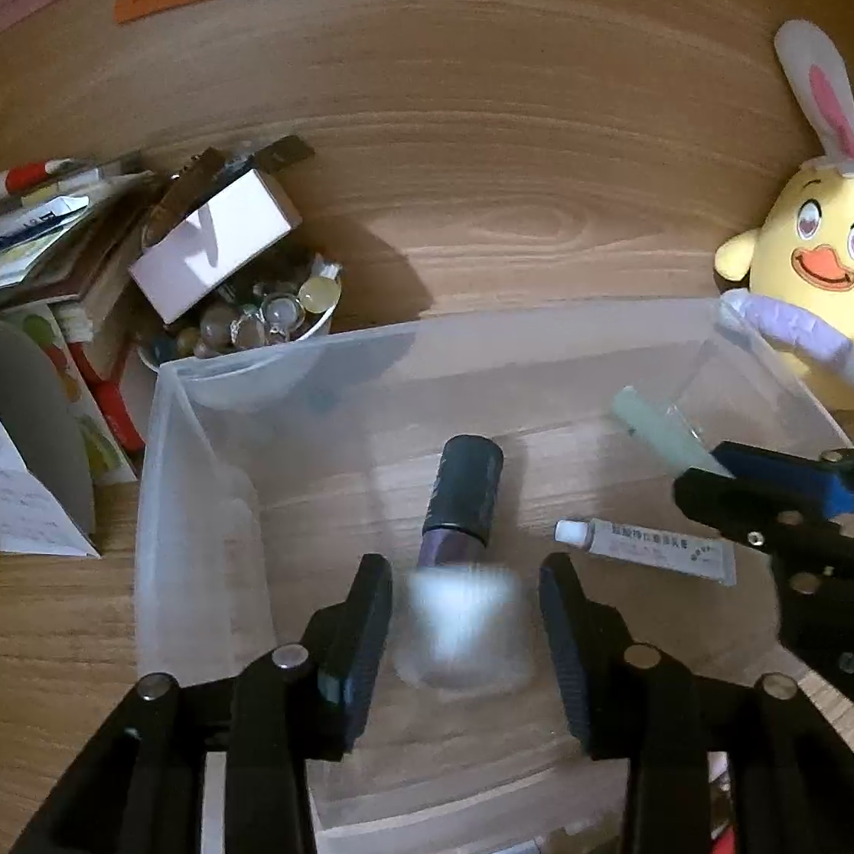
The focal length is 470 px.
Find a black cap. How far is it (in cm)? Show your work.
Position in the image: (469, 470)
Edges: (435, 482), (496, 493)
Size in the image = sqrt((496 - 435)**2 + (493 - 482)**2) = 62 px
True size ~ 2.4 cm
Depth = focal length * true size / size in the image = 470 * 2.4 / 62 = 18.2 cm
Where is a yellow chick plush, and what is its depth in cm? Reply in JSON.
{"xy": [843, 266], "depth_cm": 19.9}
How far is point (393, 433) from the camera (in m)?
0.203
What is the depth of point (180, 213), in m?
0.145
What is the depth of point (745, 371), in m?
0.202
